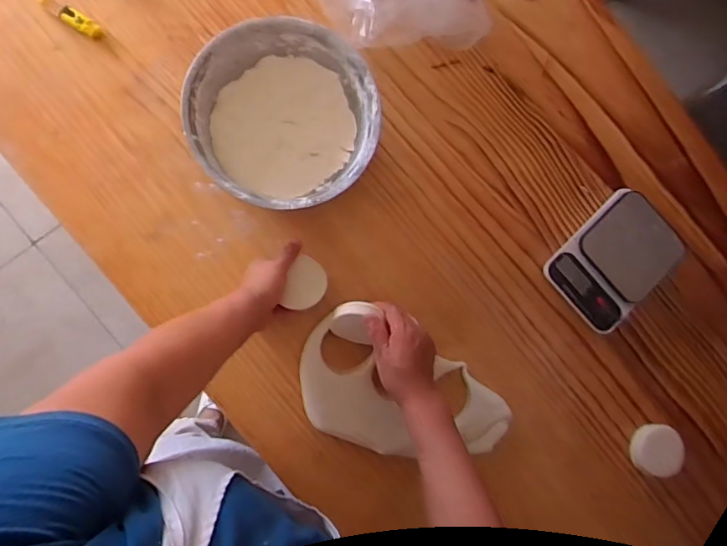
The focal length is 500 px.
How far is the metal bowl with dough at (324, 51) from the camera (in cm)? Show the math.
Opposite edges: (181, 113), (381, 113)
Actual span ≈ 27.1 cm
Span in pixels = 381 - 181 = 200 px
Distance from the camera = focal length × actual span / span in pixels = 500 × 27.1 / 200 = 67.8 cm
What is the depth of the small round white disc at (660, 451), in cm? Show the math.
Opposite edges: (628, 451), (685, 451)
Actual span ≈ 7.9 cm
Span in pixels = 685 - 628 = 57 px
Distance from the camera = focal length × actual span / span in pixels = 500 × 7.9 / 57 = 69.3 cm
